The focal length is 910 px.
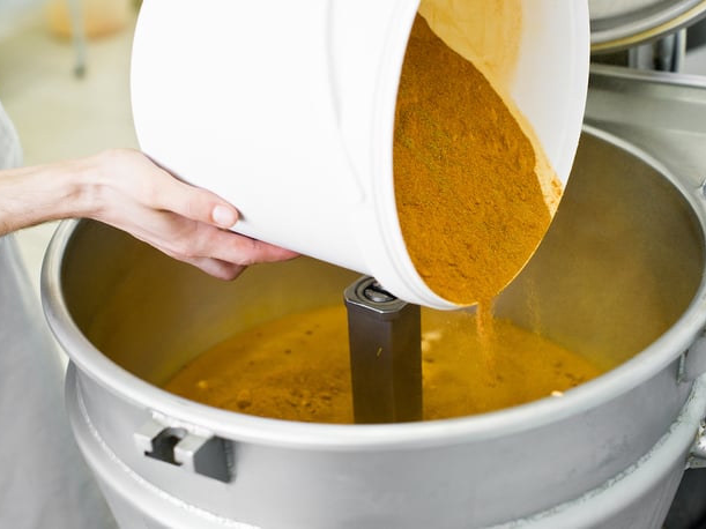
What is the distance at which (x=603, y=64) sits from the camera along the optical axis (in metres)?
1.32

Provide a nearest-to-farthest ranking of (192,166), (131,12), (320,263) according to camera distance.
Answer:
(192,166) → (320,263) → (131,12)

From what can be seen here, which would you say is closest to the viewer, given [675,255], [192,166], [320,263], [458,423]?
[458,423]

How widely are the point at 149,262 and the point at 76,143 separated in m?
2.15

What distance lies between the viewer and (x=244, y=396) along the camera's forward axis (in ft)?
4.06

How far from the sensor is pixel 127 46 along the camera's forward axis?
4.07 m

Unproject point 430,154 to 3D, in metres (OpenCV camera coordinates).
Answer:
(0.07, -0.10, 0.85)

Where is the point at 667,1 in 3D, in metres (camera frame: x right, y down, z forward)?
(0.41, -0.34, 1.18)

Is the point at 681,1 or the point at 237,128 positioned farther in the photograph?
the point at 681,1

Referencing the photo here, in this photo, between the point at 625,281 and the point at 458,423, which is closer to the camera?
the point at 458,423

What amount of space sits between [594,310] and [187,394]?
58 centimetres

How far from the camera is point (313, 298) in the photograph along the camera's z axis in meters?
1.40

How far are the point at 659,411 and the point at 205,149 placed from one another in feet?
1.54

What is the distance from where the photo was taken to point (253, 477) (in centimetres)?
75

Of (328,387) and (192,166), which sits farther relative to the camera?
(328,387)

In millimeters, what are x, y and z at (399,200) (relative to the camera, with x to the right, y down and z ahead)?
(41, -57, 807)

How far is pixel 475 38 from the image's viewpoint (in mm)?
930

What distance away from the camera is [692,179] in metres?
1.10

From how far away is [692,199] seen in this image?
102 centimetres

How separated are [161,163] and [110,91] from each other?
115 inches

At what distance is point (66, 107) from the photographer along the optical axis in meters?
3.47

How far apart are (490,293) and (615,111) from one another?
46 centimetres

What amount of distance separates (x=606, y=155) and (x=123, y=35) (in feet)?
11.2
